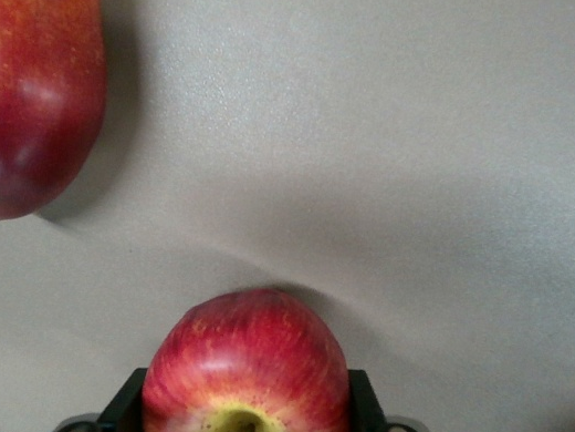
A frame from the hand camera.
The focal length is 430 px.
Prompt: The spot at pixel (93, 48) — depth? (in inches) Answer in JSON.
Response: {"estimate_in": 5.3}

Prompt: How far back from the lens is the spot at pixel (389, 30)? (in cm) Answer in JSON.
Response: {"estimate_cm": 15.9}

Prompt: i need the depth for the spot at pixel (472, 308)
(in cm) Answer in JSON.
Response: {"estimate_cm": 17.2}

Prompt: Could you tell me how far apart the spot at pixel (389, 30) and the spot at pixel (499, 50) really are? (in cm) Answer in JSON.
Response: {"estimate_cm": 3.9}

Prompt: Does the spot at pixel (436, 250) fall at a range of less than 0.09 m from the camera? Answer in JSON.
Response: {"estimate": false}

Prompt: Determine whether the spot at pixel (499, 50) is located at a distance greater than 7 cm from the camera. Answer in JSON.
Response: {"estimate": true}

